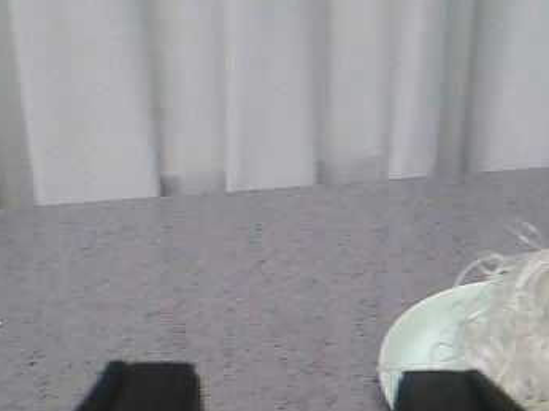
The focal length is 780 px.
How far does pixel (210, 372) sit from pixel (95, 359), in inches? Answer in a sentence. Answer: Measured point to point, pixel (95, 359) and pixel (210, 372) are 2.9 inches apart.
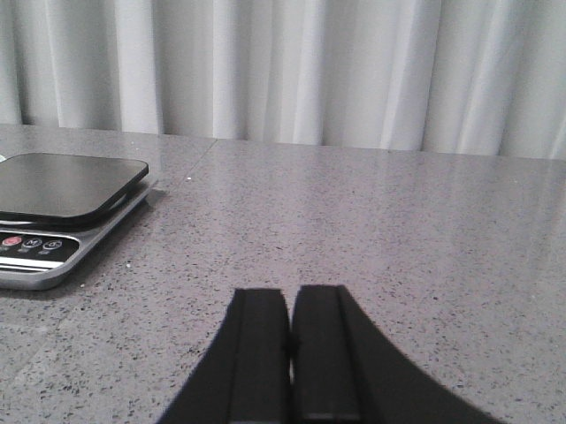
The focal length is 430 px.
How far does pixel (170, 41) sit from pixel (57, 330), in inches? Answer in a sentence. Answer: Measured point to point, pixel (57, 330) and pixel (170, 41) are 21.0 inches apart.
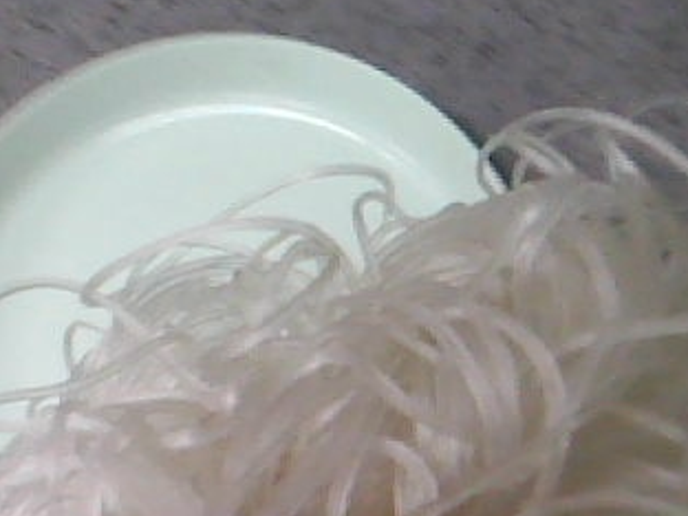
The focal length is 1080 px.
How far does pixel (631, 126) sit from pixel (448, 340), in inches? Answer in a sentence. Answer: Measured point to point, pixel (448, 340) and pixel (631, 126) are 6.7 inches apart.
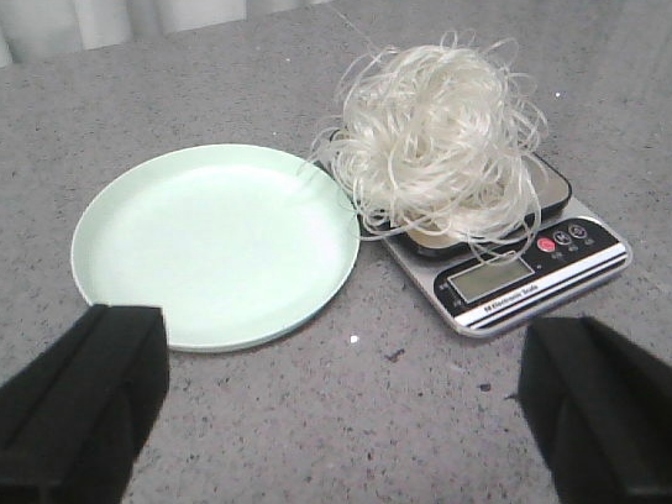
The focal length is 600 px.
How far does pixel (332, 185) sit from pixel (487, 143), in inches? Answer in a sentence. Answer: Measured point to point, pixel (487, 143) and pixel (332, 185) are 4.7 inches apart.
